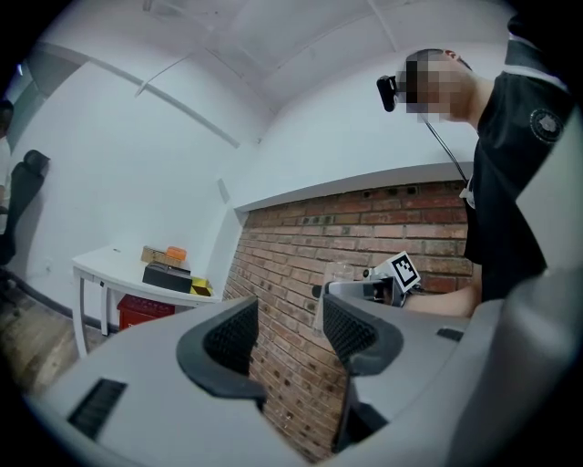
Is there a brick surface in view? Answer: Yes, a brick surface is in view.
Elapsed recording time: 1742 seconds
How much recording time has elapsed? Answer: The elapsed recording time is 1742 seconds.
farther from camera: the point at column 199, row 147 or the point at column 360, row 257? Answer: point at column 199, row 147
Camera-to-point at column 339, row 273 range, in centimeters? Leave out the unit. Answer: 22.8
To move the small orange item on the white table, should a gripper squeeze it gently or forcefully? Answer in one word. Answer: Gently
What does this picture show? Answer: A fisheye view past dark gripper jaws shows a room with white walls, a brick surface, a white table holding a few items, and a person in dark clothing wearing a head-mounted device.
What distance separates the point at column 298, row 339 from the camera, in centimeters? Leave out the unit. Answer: 51.7
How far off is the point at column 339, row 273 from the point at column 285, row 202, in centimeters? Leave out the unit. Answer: 68.2
